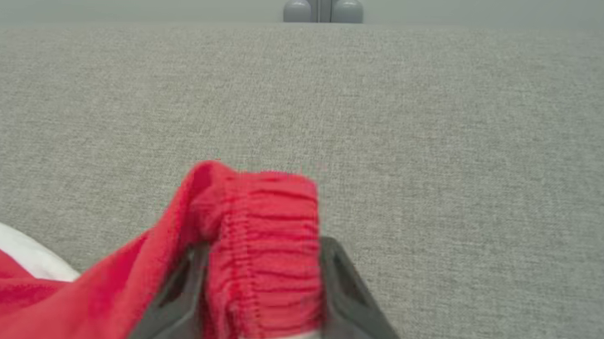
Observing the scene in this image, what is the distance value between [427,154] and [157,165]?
133 millimetres

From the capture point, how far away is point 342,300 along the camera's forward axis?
0.08 meters

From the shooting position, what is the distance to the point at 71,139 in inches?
8.55

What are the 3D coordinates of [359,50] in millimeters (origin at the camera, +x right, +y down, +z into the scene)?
(35, -74, 276)

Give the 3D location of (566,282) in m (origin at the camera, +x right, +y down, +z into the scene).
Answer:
(0.100, 0.043, 0.163)

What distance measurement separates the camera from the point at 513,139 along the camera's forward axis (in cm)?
21.5

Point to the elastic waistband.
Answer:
(265,220)

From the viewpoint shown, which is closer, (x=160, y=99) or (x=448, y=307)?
(x=448, y=307)

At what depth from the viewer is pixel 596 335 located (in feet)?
0.49

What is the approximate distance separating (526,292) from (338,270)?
0.10 metres

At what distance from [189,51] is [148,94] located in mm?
51

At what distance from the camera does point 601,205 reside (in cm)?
18.8

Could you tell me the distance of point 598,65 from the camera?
0.26m

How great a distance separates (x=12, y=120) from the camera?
9.11 inches

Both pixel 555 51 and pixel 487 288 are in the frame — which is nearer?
pixel 487 288

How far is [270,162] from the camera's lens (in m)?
0.20

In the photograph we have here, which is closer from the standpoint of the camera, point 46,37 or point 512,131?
point 512,131
